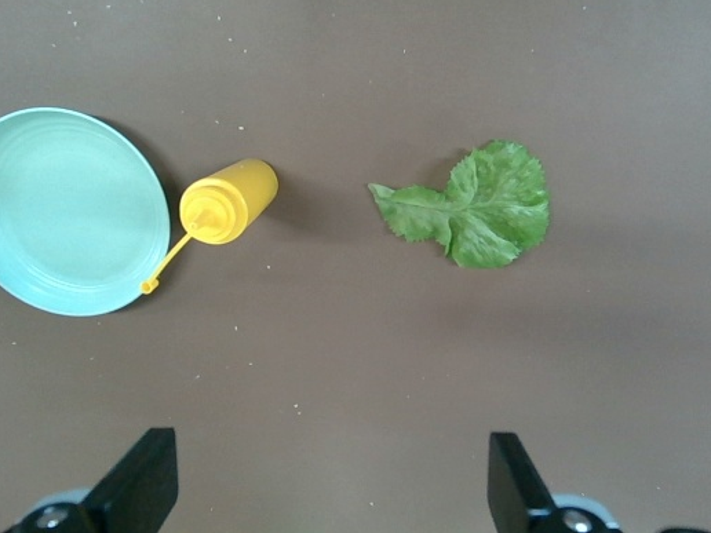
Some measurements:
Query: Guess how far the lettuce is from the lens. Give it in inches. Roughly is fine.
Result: 20 inches
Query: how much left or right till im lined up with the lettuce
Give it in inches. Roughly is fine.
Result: 4 inches right
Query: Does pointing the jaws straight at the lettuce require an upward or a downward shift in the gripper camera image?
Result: up
